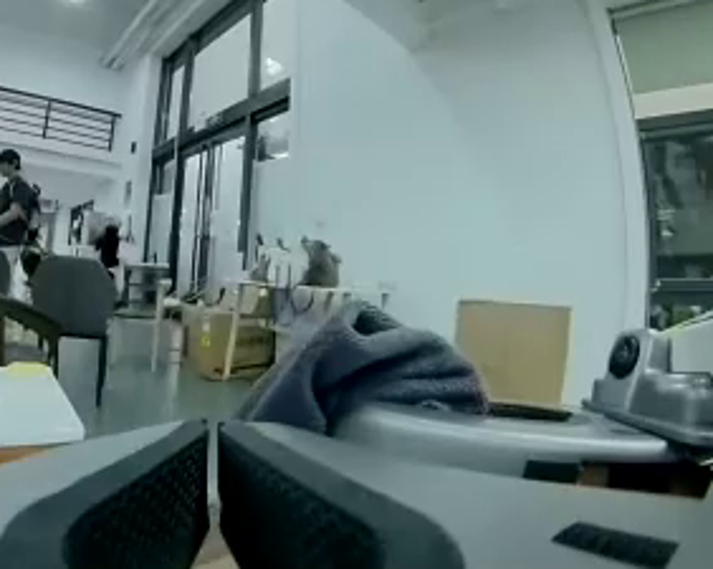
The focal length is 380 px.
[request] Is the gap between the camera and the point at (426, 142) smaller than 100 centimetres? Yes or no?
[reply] No
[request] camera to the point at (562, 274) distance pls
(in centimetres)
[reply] 202.3
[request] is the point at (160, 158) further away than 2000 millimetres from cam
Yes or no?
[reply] Yes
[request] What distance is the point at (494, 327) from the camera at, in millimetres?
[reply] 2191
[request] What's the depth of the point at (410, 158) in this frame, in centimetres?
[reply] 249.9
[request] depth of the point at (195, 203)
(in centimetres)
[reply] 443.3
